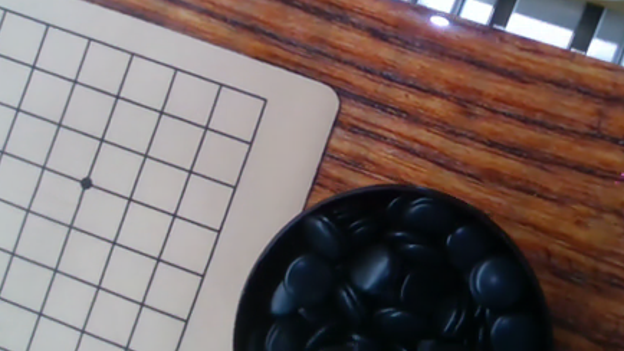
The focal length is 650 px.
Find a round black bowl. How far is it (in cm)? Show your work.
Location: (358, 204)
Edge pixels: (244, 287), (535, 280)
Size in pixels = √((535 − 244)² + (287 − 280)²) = 291 px
Physical size ≈ 11.8 cm
Depth = focal length × physical size ÷ size in pixels = 650 × 11.8 ÷ 291 = 26.4 cm
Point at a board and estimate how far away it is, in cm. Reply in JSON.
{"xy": [131, 140], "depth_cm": 32.1}
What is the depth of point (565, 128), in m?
0.30
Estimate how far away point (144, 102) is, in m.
0.32
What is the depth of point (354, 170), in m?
0.31
